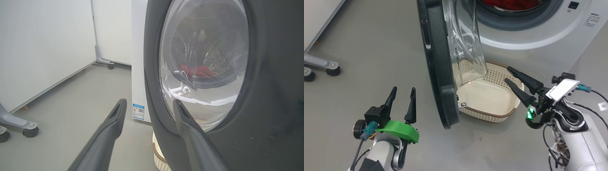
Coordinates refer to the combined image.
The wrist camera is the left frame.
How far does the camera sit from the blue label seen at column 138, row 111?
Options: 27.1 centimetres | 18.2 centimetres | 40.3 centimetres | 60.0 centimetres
60.0 centimetres
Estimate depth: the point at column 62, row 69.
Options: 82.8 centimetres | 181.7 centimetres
82.8 centimetres
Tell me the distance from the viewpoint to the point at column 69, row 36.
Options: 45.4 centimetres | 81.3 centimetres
81.3 centimetres
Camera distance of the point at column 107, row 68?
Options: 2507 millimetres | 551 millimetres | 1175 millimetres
1175 millimetres
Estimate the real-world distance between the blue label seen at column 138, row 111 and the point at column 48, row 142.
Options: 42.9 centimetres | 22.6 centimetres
42.9 centimetres
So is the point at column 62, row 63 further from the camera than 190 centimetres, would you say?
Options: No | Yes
No
